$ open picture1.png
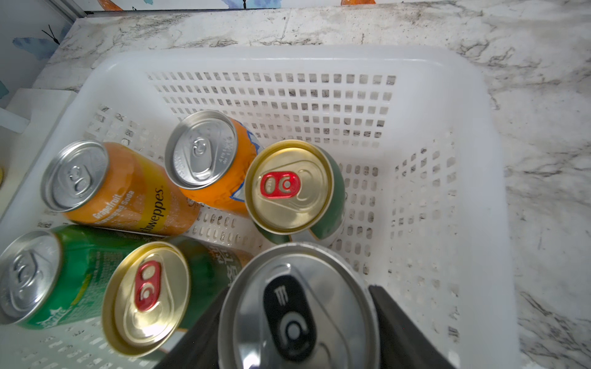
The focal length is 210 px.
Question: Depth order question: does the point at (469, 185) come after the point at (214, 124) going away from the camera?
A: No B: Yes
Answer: A

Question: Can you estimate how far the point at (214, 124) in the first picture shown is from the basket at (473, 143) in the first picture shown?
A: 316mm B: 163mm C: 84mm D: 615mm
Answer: B

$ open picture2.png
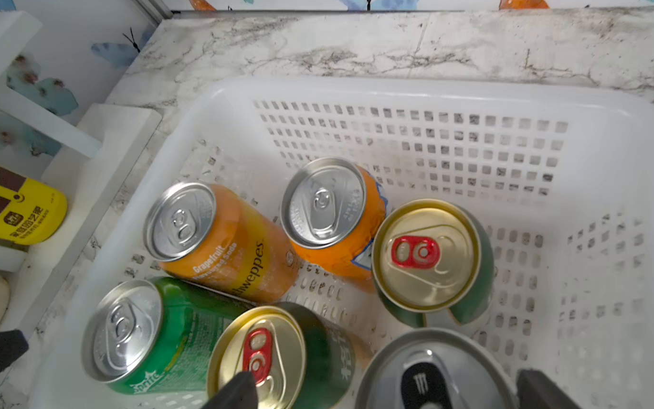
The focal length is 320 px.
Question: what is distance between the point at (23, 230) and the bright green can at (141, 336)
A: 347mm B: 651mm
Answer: A

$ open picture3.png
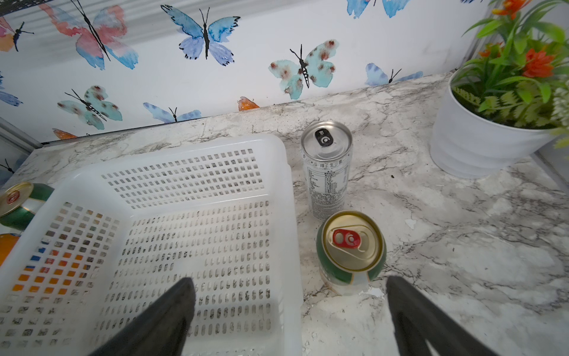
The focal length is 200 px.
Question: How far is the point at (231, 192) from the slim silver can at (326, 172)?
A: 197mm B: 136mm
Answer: A

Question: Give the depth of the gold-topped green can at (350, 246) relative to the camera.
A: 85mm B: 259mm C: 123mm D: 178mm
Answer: D

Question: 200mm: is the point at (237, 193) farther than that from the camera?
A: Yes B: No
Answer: A

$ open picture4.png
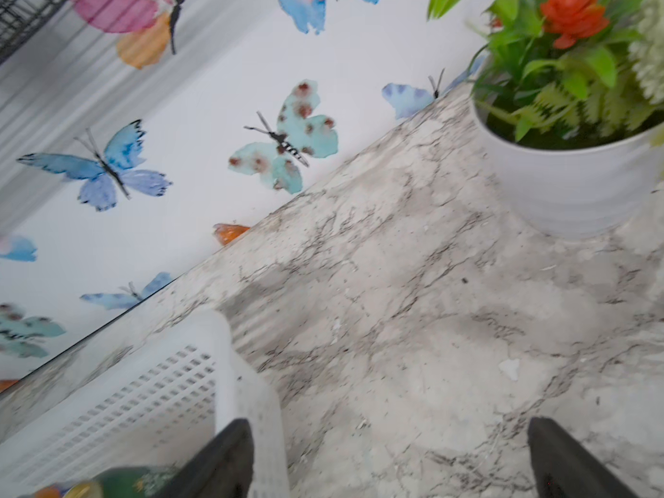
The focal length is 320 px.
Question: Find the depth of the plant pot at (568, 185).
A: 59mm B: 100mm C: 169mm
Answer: C

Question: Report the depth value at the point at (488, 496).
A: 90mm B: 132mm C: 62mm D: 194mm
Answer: D

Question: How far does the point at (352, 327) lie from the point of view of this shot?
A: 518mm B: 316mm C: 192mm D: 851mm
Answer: B

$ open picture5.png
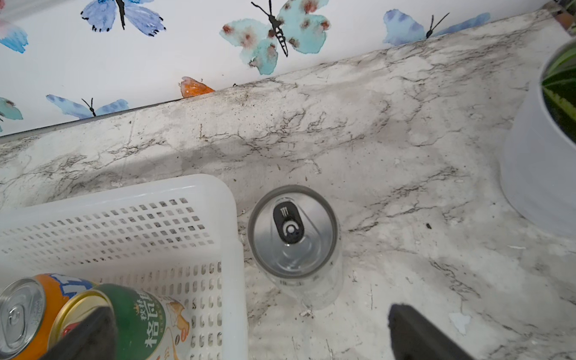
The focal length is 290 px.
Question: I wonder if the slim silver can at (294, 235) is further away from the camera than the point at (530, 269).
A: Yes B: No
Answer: B

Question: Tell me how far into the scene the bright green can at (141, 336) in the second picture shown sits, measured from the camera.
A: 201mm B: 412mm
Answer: A

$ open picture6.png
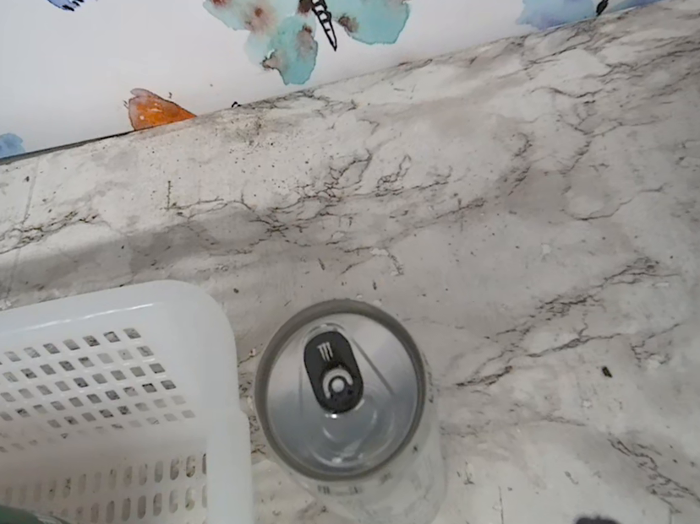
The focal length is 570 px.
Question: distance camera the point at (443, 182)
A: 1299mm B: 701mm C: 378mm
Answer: C

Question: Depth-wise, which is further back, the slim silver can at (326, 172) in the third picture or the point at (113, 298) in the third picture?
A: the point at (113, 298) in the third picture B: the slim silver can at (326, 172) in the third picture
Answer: A

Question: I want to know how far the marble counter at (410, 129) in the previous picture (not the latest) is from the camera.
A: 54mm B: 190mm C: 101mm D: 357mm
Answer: D

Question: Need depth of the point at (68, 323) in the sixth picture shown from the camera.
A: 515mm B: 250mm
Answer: B

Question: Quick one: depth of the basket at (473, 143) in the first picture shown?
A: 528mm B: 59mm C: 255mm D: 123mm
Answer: D

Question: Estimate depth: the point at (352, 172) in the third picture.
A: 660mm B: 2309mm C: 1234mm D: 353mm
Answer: D

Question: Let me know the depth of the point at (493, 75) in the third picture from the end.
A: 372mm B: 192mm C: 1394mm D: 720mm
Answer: B

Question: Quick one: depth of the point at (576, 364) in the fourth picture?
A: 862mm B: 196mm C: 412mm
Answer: B

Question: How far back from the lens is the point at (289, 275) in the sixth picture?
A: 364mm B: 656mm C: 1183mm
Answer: A

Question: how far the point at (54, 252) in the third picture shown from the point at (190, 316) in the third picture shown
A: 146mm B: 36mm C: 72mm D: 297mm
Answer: D

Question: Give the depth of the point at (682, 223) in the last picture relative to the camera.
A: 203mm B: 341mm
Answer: B

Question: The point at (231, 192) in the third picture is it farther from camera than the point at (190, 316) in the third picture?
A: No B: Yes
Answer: B

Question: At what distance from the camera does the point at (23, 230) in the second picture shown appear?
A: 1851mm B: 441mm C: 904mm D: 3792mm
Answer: B

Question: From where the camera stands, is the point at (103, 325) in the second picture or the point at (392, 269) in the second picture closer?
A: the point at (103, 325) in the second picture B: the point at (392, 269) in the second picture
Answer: B

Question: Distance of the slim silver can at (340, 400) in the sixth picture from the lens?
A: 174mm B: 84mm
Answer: A

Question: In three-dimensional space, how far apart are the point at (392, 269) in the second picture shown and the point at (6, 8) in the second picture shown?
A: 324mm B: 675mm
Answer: B

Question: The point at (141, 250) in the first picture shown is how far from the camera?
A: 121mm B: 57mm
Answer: A

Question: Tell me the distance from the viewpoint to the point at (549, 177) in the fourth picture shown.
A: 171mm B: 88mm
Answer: A

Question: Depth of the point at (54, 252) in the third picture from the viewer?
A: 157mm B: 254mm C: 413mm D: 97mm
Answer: B

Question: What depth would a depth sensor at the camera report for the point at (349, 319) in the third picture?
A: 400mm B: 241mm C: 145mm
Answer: B

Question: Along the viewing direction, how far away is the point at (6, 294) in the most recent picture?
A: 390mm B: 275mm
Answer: A

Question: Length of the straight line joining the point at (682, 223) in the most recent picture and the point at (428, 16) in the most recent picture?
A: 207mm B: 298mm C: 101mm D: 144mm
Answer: A

